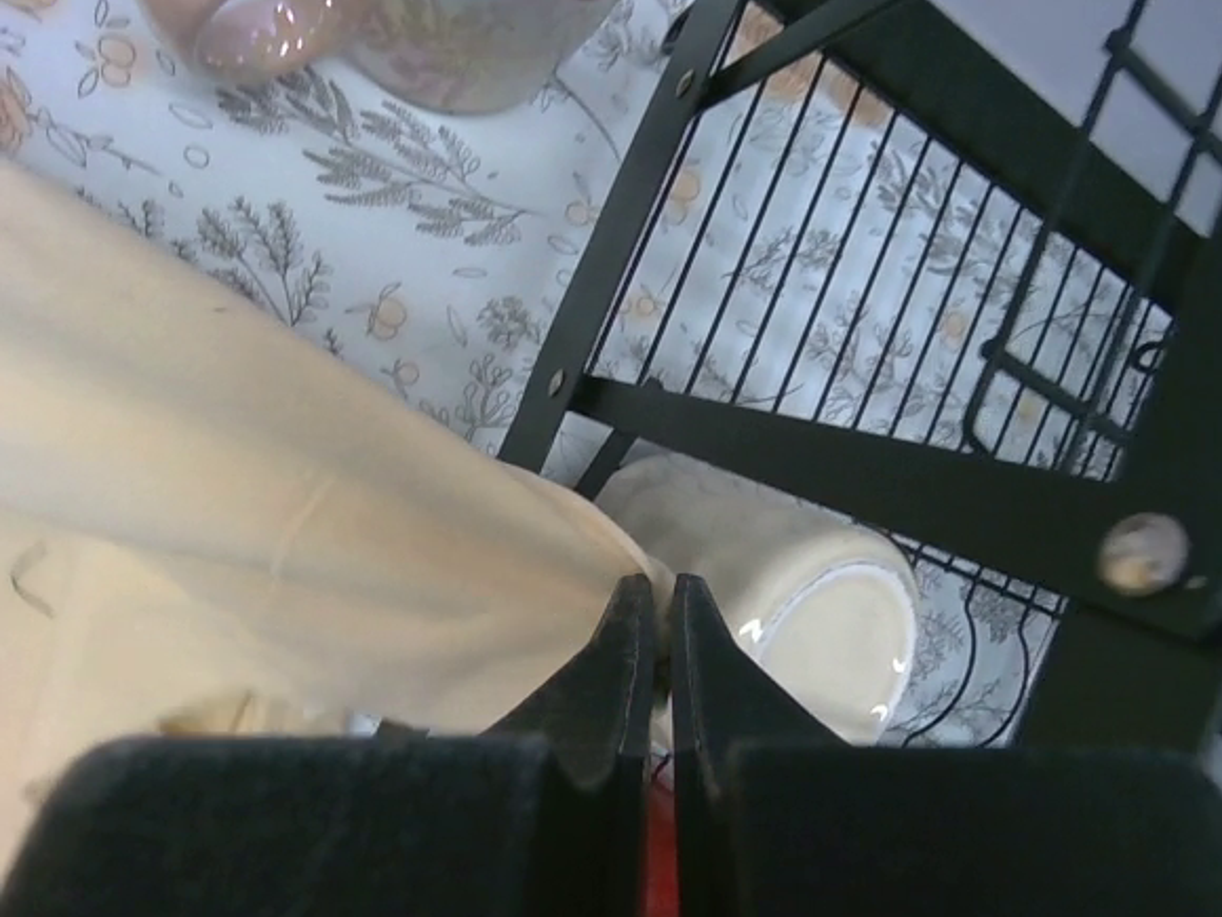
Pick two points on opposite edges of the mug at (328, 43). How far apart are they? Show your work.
Actual size ≈ 10.0 cm
Opposite edges: (169, 43), (582, 43)
Size in pixels = 582 - 169 = 413 px
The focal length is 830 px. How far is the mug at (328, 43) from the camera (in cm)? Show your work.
Depth = focal length * actual size / size in pixels = 830 * 10.0 / 413 = 20.1 cm
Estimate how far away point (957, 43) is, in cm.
26.4
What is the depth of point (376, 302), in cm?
26.9
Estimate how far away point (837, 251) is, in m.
0.327
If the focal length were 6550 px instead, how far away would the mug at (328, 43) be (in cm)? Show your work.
Depth = focal length * actual size / size in pixels = 6550 * 10.0 / 413 = 158.6 cm
